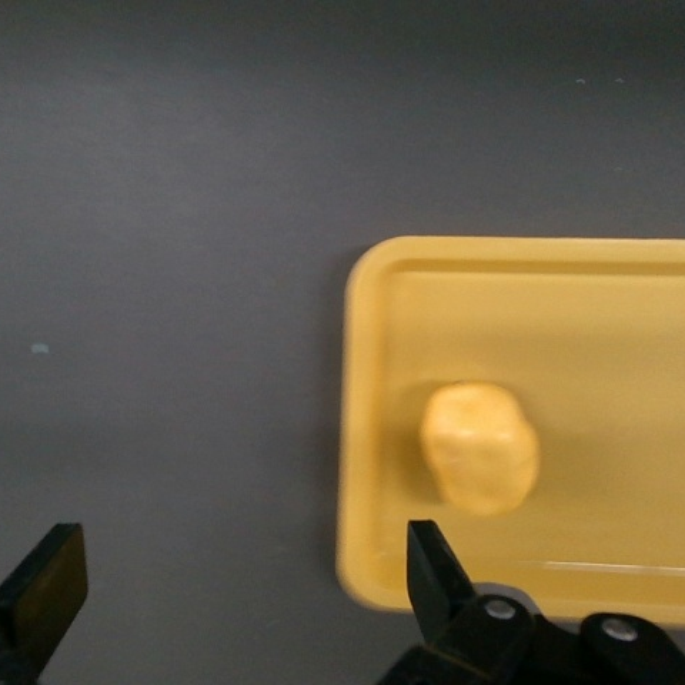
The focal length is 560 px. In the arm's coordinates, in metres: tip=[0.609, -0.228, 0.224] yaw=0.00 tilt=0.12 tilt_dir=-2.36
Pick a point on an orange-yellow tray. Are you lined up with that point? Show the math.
Orange-yellow tray: pixel (620, 328)
Where the gripper would land: (296, 378)
Gap right in the image ≈ 0.217 m
Gap up in the image ≈ 0.036 m
Image right, in the arm's axes = (cos(yaw), sin(yaw)) = (cos(0.00), sin(0.00)) = (1.000, 0.000)
Image up, in the arm's axes = (-sin(yaw), cos(yaw)) = (0.000, 1.000)
Move = gap right × image right + gap up × image up = 0.217 × (1.000, 0.000) + 0.036 × (0.000, 1.000) = (0.217, 0.036) m
Target = tip + move = (0.609, -0.228) + (0.217, 0.036) = (0.826, -0.192) m
Distance to move = √(0.217² + 0.036²) = 0.220 m
Lined up (within 0.02 m)? 0.220 ≥ 0.02, so no
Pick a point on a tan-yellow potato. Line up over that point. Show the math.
Tan-yellow potato: pixel (478, 451)
Where the gripper would land: (296, 378)
Gap right in the image ≈ 0.115 m
Gap up in the image ≈ -0.034 m
Image right, in the arm's axes = (cos(yaw), sin(yaw)) = (cos(0.00), sin(0.00)) = (1.000, 0.000)
Image up, in the arm's axes = (-sin(yaw), cos(yaw)) = (0.000, 1.000)
Move = gap right × image right + gap up × image up = 0.115 × (1.000, 0.000) + (-0.034) × (0.000, 1.000) = (0.115, -0.034) m
Target = tip + move = (0.609, -0.228) + (0.115, -0.034) = (0.724, -0.262) m
Distance to move = √(0.115² + (-0.034)²) = 0.120 m
Lined up to begin with (within 0.02 m)? 0.120 ≥ 0.02, so no
